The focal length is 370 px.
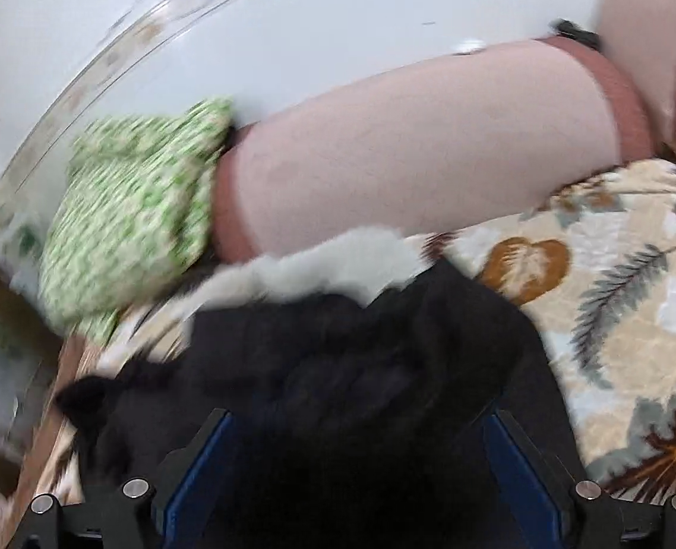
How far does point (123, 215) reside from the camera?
1.789ft

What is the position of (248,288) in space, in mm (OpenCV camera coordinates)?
(-118, 17, 472)

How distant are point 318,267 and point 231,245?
0.26m

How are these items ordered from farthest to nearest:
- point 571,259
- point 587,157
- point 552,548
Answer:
point 587,157
point 571,259
point 552,548

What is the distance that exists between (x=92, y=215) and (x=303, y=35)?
555mm

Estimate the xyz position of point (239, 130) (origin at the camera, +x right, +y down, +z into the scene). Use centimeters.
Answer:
(-22.0, -32.4, 75.3)

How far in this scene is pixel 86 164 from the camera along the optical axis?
0.74 metres

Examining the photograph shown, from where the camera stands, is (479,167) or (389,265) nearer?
(389,265)

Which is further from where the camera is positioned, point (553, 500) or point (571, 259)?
point (571, 259)

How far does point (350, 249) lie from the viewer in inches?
16.85

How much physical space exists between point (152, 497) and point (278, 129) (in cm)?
64.8

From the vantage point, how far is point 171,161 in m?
0.58

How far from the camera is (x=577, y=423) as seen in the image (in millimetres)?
241

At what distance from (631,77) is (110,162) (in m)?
1.12

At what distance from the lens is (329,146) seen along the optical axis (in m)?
0.55

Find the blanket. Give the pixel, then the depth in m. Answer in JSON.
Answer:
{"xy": [663, 319], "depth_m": 0.261}

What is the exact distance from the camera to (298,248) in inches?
23.40

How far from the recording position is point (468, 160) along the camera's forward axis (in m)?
0.50
